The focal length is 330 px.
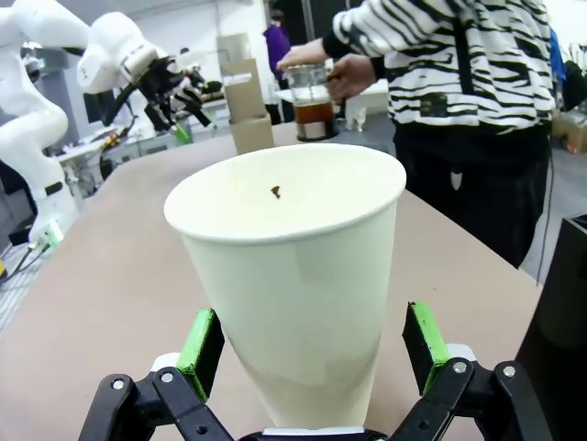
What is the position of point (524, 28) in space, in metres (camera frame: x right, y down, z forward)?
(0.334, -0.288, 0.336)

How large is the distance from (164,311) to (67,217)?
2.292 feet

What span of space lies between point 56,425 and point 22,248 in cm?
95.9

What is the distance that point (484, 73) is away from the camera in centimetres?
39.3

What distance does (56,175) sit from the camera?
0.74 meters

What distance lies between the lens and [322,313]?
0.319 feet

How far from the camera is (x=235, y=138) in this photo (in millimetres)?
678

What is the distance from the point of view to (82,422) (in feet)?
0.64

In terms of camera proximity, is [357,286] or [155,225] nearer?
[357,286]

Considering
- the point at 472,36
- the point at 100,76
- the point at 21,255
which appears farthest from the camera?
the point at 21,255

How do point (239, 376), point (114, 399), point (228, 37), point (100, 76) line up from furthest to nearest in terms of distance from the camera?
point (228, 37), point (100, 76), point (239, 376), point (114, 399)

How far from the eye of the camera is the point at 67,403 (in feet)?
0.69

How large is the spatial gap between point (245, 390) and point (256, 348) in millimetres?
137

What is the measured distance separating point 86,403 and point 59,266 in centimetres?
30.8

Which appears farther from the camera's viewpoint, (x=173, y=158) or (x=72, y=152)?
(x=72, y=152)

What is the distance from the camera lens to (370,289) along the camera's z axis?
0.339 ft

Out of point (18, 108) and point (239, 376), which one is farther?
point (18, 108)

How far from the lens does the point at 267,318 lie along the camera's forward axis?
98 mm

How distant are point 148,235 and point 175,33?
19.688 feet

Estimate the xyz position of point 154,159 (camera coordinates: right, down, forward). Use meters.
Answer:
(-0.415, -0.203, 0.922)

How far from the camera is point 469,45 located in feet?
1.29

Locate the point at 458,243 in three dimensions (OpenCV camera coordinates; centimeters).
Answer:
(18.1, 1.8, 33.7)

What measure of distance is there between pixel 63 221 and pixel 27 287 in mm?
211
